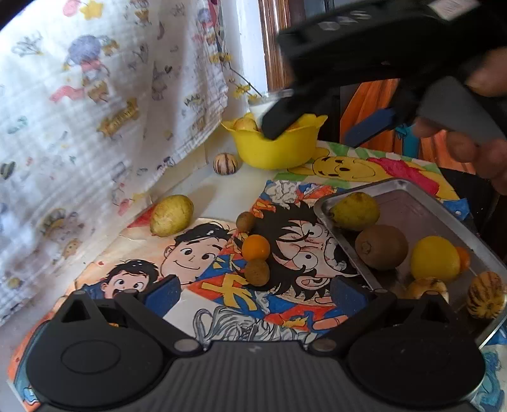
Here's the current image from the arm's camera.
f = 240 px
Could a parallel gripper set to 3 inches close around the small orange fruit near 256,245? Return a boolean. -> true
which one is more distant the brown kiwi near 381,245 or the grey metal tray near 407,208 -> the grey metal tray
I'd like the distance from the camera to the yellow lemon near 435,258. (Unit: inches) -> 7 inches
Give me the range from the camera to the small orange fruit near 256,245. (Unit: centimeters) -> 26 centimeters
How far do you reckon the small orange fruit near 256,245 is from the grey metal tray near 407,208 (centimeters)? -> 25 centimeters
